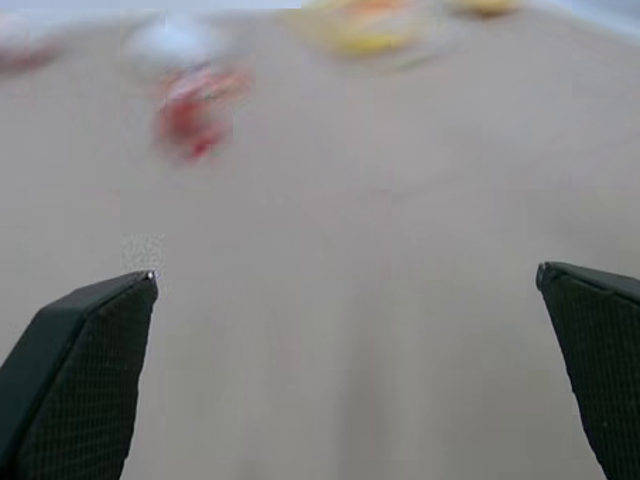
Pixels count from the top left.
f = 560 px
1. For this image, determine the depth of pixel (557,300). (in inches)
3.8 inches, roughly.
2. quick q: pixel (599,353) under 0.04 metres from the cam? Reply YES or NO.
NO
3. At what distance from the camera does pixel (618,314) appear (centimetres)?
I'd say 8.0 centimetres.
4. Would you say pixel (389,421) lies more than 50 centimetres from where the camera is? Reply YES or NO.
NO
